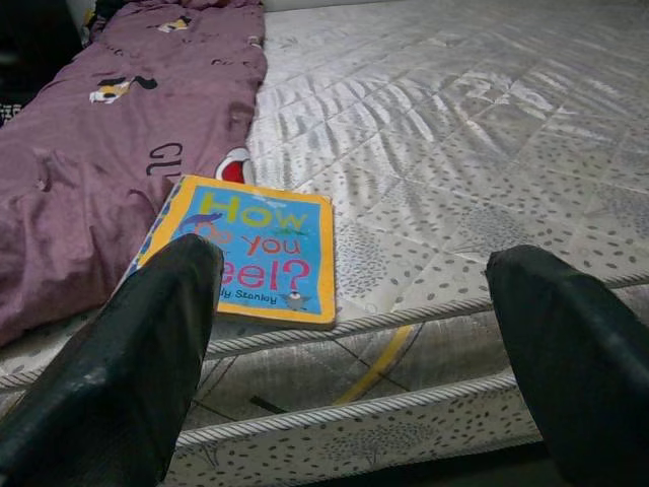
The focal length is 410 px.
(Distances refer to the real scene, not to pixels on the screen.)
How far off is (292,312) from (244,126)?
15.11 inches

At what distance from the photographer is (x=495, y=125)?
611mm

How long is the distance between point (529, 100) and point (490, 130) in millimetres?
139

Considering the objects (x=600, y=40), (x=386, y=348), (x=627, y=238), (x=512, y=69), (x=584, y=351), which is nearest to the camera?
(x=584, y=351)

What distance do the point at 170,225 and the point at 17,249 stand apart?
11.9 centimetres

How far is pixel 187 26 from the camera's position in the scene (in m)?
1.119

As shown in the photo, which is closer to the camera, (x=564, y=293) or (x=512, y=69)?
(x=564, y=293)

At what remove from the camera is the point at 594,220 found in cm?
42.5

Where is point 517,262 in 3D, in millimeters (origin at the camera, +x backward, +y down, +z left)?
(-89, 5, -41)

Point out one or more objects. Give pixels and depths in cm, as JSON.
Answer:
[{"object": "book", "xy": [255, 249], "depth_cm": 38.7}]

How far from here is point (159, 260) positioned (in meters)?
0.081

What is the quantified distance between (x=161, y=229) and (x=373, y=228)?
0.691 feet

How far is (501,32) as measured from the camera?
3.343 ft

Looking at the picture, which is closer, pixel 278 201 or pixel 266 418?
pixel 266 418

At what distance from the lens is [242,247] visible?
0.386m

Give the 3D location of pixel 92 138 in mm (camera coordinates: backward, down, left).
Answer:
(-603, -148, 339)

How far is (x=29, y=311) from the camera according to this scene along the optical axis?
12.81 inches

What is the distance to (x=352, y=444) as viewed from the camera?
385 millimetres
